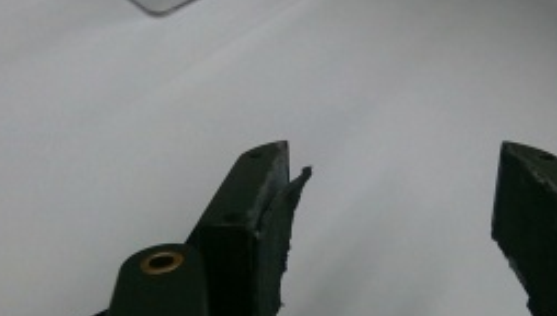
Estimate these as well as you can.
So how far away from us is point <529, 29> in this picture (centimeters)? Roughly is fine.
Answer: 28 centimeters
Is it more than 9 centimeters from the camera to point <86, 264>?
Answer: yes
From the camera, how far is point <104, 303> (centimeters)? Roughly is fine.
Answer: 18 centimeters
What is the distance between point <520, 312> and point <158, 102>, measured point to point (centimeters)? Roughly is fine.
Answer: 18 centimeters
